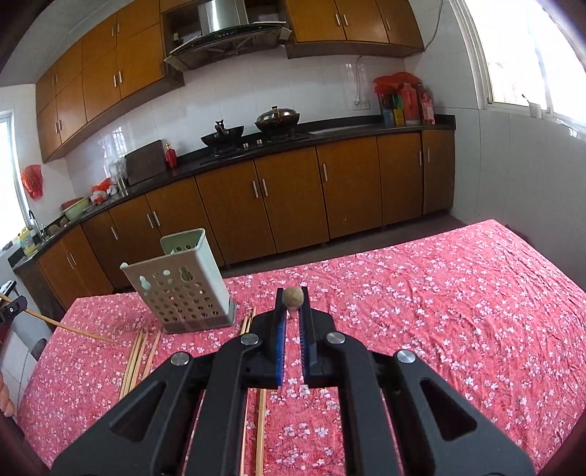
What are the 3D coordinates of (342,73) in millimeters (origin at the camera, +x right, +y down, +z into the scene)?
(423, -1389, 1512)

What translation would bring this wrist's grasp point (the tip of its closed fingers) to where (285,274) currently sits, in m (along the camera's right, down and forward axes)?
(-0.013, 0.030, 0.277)

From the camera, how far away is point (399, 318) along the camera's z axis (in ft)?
0.886

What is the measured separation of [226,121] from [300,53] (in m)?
0.814

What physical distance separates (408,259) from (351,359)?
1.200 feet

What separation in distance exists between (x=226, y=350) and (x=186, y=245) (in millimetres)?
265

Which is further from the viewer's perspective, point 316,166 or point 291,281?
point 316,166

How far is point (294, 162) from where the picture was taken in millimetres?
1289

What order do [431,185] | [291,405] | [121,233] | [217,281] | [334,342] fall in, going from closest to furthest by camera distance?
[334,342], [291,405], [217,281], [121,233], [431,185]

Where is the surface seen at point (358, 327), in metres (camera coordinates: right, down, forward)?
(0.087, 0.119, 0.275)

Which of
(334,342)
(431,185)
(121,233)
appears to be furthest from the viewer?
(431,185)

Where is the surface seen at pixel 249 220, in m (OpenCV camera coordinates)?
(-0.272, -0.109, 1.414)

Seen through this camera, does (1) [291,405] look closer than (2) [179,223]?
Yes

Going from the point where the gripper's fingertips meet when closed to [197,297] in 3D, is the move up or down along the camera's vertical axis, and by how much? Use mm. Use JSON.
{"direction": "down", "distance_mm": 45}

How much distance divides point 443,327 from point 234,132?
1.477 metres

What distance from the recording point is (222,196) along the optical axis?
1.318 meters

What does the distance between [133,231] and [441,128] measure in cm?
235.2

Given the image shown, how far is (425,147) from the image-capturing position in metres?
1.314

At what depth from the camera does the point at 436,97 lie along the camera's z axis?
1312 millimetres

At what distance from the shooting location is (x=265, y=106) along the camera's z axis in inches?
62.16

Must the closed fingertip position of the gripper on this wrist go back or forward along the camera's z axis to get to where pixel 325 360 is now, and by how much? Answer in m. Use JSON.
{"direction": "back", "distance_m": 0.058}

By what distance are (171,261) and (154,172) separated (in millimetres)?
1785

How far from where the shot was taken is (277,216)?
1.434m

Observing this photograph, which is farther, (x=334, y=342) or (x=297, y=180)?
(x=297, y=180)

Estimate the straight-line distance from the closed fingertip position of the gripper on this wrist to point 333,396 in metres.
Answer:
0.155

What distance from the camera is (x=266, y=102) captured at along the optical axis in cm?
156.5

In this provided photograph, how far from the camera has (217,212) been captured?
4.453 ft
